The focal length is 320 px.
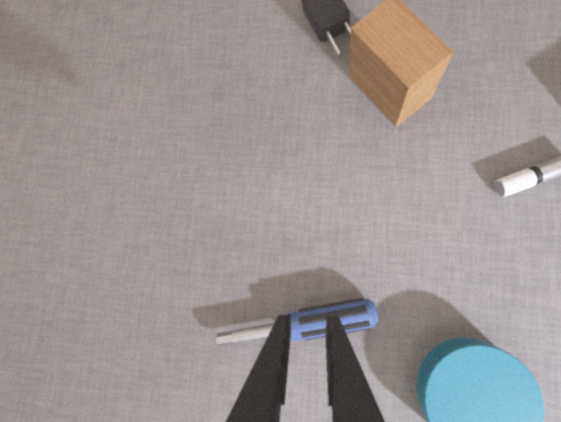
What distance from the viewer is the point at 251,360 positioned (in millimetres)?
193

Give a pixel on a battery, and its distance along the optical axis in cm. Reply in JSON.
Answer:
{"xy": [537, 174], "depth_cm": 17.0}

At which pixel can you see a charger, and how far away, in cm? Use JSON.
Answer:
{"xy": [326, 12], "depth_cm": 20.7}

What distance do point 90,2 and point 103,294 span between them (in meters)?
0.22

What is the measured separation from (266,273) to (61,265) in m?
0.14

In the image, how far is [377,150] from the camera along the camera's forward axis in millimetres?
202

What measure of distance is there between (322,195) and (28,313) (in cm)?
20.9

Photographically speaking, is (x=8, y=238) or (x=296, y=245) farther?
(x=8, y=238)

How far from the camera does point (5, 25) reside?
281 millimetres

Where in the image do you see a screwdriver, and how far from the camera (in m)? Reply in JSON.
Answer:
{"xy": [311, 322], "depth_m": 0.174}

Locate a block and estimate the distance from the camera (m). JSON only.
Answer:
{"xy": [396, 59], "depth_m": 0.164}

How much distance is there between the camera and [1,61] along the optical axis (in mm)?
275

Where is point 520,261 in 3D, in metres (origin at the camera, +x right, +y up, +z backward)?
(0.138, -0.029, -0.172)

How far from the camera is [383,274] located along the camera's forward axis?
18.6 cm

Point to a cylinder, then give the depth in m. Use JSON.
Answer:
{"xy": [480, 402], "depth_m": 0.146}

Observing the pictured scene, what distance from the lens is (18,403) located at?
218 millimetres

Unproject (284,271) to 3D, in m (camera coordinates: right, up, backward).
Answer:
(0.004, -0.038, -0.199)

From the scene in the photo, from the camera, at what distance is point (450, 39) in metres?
0.21

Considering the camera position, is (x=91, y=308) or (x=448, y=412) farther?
(x=91, y=308)

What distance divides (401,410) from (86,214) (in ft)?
0.77

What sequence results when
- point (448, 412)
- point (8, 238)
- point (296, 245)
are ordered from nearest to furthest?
point (448, 412) → point (296, 245) → point (8, 238)

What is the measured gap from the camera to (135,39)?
254 millimetres
